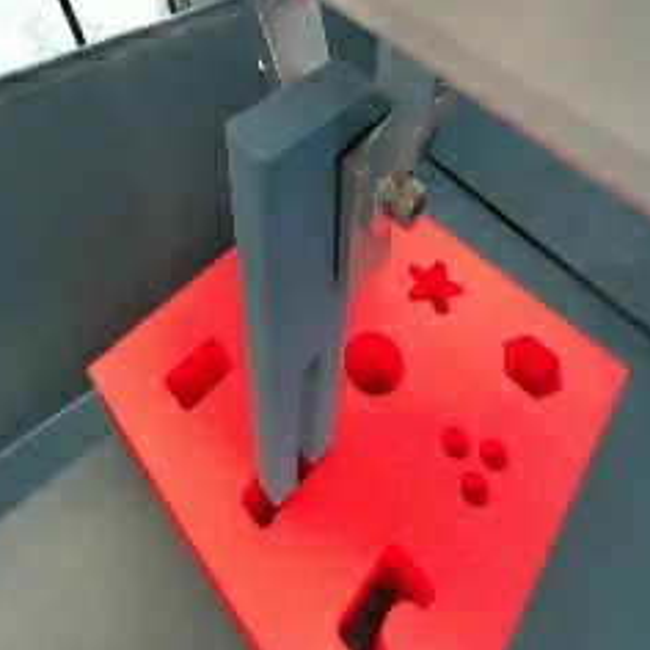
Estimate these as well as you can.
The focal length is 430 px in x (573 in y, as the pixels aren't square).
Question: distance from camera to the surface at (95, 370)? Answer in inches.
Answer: Close to 9.6 inches.

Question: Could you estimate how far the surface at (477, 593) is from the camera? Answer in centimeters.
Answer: Estimated at 19.3 centimeters.

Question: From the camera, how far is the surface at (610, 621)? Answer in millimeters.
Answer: Somewhere near 237 millimeters.

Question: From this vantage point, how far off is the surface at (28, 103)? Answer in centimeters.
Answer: It's 22.3 centimeters away.

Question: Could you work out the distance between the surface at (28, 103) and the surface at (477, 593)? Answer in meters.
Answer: It's about 0.290 meters.

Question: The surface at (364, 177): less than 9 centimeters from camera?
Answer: No

